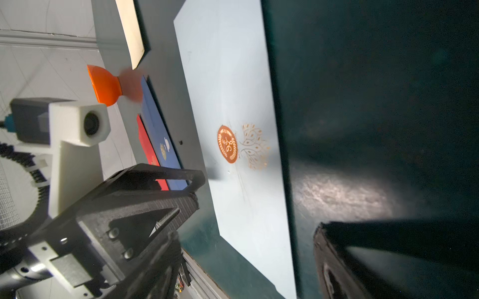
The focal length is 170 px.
Prompt: Say the move that gets the fingers lined up with the round orange seal. Use a full sentence.
Response: To line the gripper up with the round orange seal, it should move 1.5 cm to the left and 3.0 cm up.

Prompt: In the direction the fingers point, how far is the round orange seal ahead of the jaws? Use a full sentence.
Response: The axial distance from the jaws to the round orange seal is 6.6 cm.

